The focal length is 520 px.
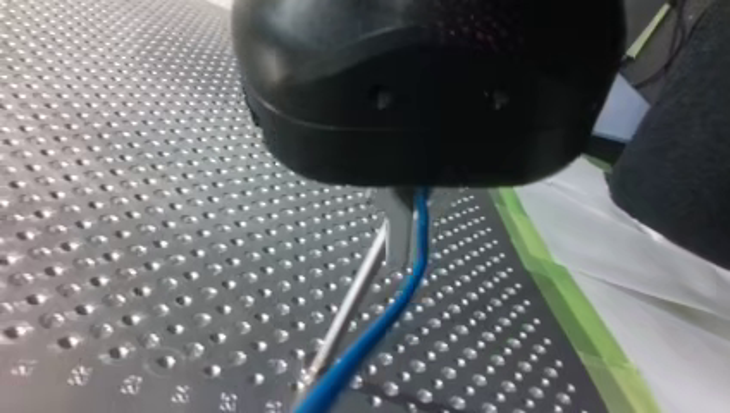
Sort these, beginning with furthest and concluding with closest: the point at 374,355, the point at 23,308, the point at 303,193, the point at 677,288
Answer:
the point at 677,288 → the point at 303,193 → the point at 374,355 → the point at 23,308

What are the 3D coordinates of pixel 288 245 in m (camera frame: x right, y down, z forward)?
(-0.054, 0.015, 0.341)

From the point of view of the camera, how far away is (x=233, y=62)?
583 millimetres

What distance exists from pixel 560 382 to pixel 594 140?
0.722m

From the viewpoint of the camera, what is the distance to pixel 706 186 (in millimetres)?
733

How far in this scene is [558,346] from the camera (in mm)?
367

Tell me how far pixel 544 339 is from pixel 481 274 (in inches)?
2.66

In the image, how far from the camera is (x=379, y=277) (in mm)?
350

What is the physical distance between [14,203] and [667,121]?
82.2 cm

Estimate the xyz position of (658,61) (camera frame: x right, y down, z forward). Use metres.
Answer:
(0.635, -0.358, 1.160)

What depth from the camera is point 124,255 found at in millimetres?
274

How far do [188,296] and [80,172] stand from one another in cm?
11.6

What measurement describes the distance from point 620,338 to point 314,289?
256 millimetres

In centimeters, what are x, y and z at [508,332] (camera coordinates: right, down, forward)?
(9.4, 7.5, 35.6)

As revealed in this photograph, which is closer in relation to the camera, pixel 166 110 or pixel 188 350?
pixel 188 350

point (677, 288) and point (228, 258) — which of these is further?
point (677, 288)

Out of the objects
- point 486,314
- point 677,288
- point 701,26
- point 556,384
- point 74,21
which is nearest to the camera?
point 556,384

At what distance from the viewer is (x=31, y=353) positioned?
0.209m

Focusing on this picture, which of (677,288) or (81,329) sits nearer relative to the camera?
(81,329)

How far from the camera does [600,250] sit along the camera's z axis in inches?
22.55

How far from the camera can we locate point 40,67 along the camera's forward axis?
1.321ft

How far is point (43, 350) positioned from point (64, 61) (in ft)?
1.004

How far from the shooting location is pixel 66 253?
0.851 ft
